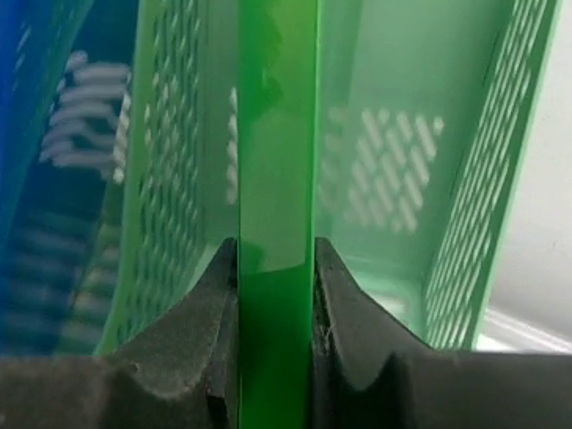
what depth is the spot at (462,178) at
33 cm or so.
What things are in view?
A shiny green object, a pale green basket with holes, a blue container, dark gripper fingers, a white surface
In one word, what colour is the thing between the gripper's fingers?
Green
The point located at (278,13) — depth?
It's roughly 9 cm from the lens.
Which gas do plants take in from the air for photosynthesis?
Carbon dioxide
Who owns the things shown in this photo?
I can't tell who owns them from the photo.
